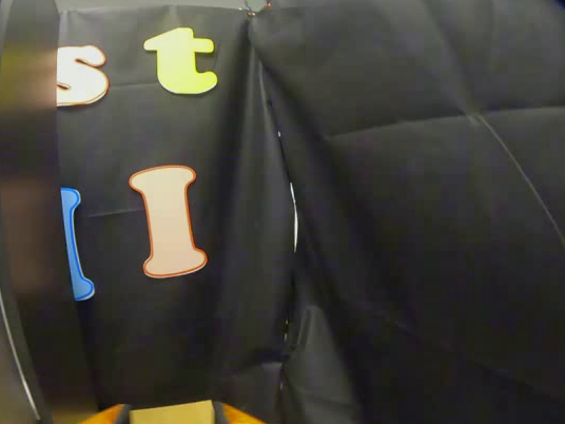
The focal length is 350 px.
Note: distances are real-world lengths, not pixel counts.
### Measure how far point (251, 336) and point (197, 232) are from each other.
Best guess: 34.7 centimeters.

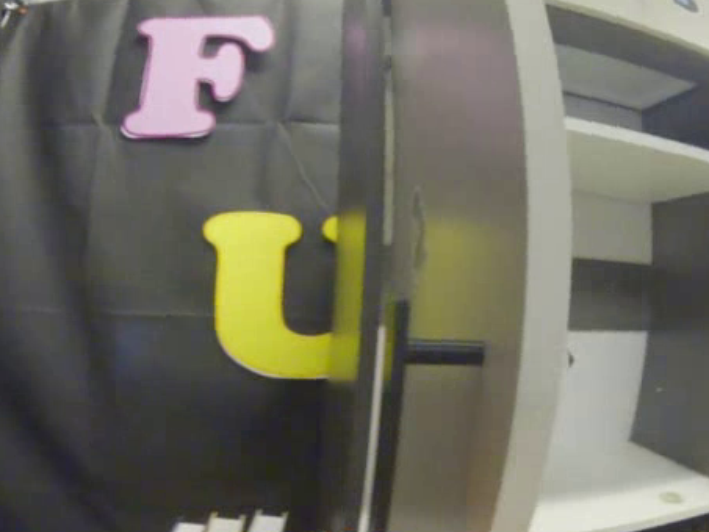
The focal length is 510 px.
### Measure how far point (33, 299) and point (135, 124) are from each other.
Best guess: 32.1 centimeters.

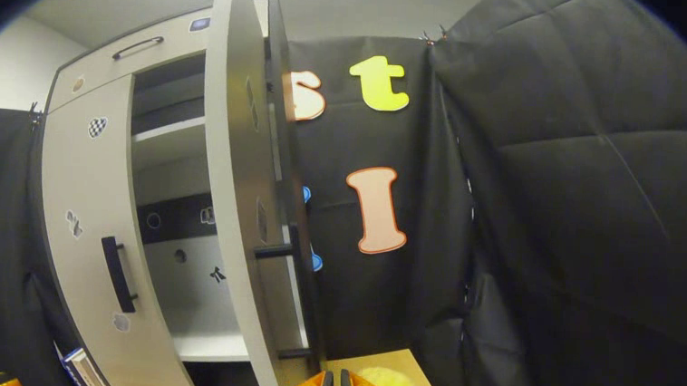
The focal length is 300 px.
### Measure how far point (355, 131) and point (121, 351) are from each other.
Best guess: 98.5 centimeters.

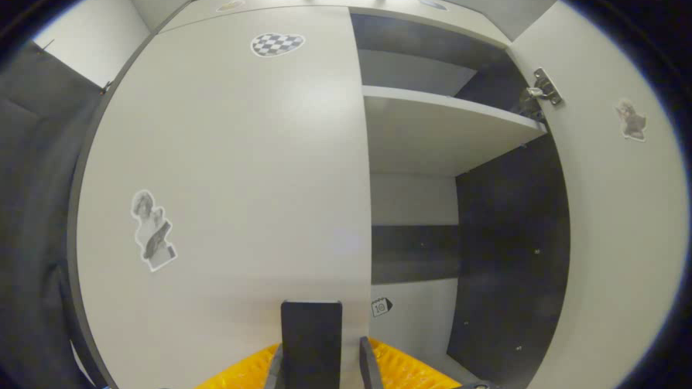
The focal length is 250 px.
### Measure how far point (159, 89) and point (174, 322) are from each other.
Best guess: 23.0 centimeters.

